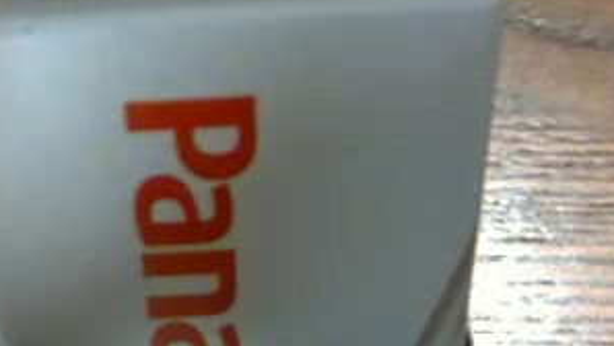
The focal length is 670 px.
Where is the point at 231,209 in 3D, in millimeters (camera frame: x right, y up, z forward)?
(-7, -3, 63)

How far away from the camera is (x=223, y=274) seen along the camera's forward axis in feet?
0.214

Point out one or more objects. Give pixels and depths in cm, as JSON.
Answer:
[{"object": "Panadol box", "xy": [192, 241], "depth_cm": 6.4}]

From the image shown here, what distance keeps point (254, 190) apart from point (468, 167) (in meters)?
0.020

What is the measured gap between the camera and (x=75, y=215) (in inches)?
2.39

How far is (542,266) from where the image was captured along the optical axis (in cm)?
9.6

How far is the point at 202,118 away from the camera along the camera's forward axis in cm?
5.9

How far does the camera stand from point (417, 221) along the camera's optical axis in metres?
0.067

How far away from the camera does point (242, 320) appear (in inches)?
2.66

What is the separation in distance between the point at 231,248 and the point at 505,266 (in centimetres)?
4.6

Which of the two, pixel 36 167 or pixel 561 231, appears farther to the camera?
pixel 561 231

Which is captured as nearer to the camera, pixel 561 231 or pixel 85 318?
pixel 85 318

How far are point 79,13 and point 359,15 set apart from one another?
0.024 m

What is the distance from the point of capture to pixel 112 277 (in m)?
0.064

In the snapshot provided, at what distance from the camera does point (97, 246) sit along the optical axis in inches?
2.45

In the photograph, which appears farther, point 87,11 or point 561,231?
point 561,231

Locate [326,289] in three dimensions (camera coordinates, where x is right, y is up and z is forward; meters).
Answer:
(0.002, -0.012, 0.068)
